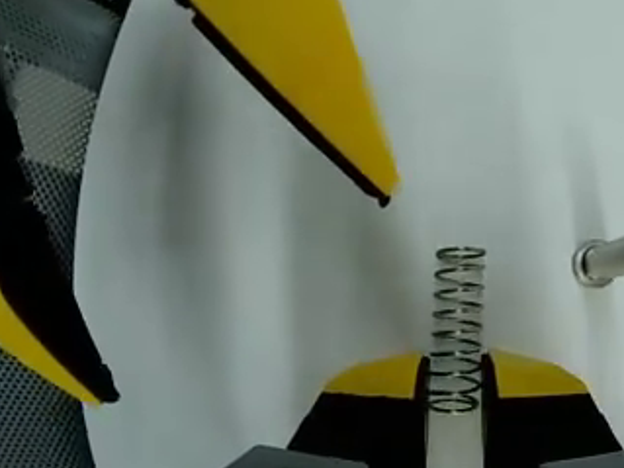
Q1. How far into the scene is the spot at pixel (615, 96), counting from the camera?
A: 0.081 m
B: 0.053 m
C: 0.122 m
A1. C

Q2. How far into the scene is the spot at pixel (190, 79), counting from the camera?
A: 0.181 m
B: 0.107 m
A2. A

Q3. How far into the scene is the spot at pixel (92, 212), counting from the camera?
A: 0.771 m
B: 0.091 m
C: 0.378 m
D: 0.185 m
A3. D

